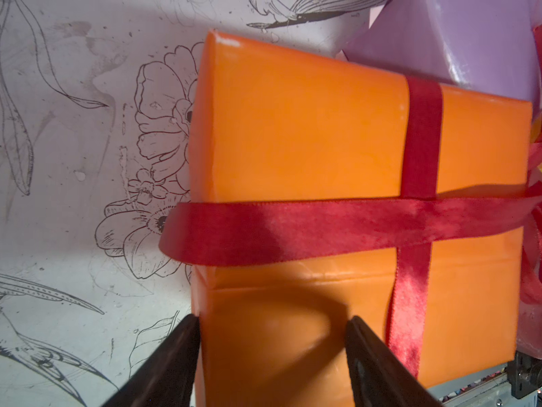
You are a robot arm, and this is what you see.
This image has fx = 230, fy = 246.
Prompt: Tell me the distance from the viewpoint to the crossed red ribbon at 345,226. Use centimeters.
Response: ~8.8cm

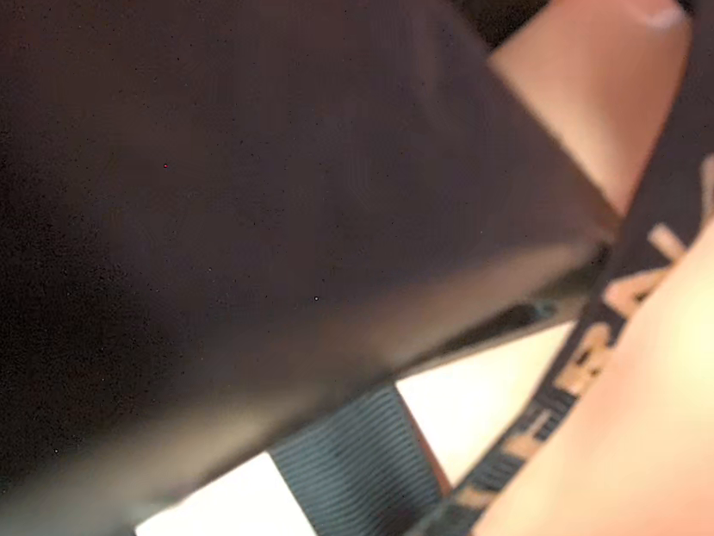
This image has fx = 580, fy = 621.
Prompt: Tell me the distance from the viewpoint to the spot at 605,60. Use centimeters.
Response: ~8.0cm

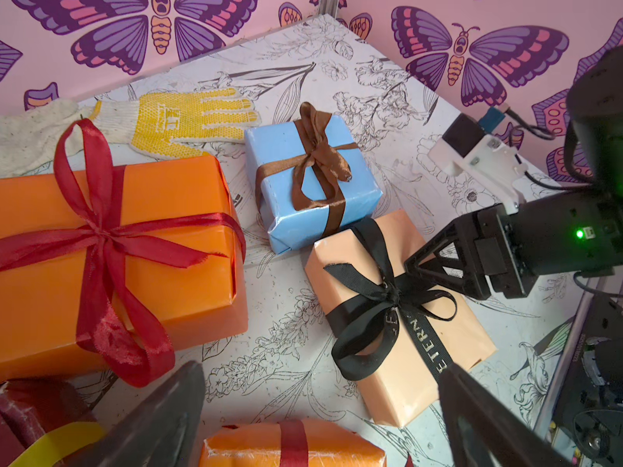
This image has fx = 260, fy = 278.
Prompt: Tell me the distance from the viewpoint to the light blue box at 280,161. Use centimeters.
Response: ~29.9cm

